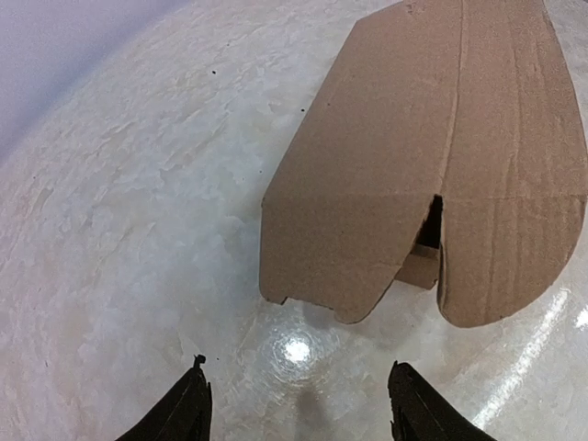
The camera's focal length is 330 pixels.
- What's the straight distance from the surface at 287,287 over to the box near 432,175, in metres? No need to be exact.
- About 0.07 m apart.
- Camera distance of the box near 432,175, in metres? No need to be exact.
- Depth: 0.10 m.
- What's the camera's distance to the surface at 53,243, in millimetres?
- Approximately 256 mm.
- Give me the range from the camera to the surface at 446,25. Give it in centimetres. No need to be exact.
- That's 15 cm.
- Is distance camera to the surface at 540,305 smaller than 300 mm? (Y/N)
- Y
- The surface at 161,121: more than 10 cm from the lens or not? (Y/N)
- Y
